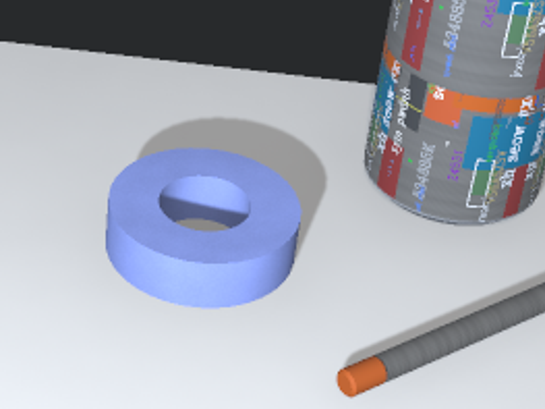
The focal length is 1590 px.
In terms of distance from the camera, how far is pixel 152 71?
647mm

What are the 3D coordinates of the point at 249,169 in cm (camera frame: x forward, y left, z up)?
(56.5, 0.8, 1.3)

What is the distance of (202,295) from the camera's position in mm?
527

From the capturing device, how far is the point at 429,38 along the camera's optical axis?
0.54 meters

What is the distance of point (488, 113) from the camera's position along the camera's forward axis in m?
0.55

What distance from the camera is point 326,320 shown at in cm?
53.3

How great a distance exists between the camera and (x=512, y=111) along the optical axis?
55.3cm

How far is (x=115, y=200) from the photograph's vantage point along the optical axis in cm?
54.1

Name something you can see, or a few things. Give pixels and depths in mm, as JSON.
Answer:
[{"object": "pen", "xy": [488, 320], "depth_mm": 529}, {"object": "can", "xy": [483, 30], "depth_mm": 533}]

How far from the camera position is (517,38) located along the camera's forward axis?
0.53m

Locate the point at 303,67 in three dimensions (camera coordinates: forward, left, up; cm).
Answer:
(104.8, -2.0, 9.0)
